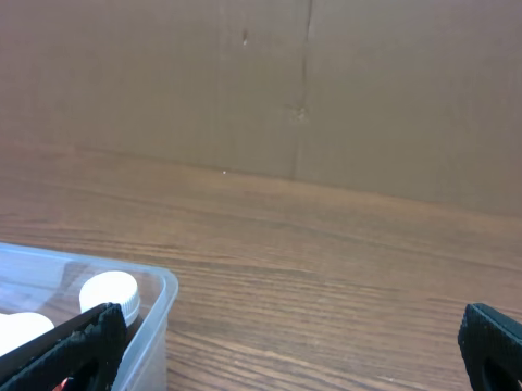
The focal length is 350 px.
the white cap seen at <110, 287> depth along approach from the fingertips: 8.9 cm.
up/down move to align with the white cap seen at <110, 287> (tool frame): 6.1 cm down.
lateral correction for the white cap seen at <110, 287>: 10.2 cm left.
